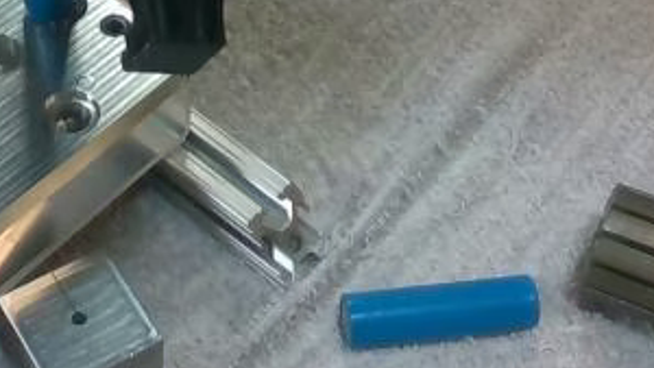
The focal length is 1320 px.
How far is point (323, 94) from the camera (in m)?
0.513
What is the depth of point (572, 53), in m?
0.527
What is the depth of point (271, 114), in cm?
50.7
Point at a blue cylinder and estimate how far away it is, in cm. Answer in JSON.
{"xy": [502, 303], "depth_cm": 44.2}
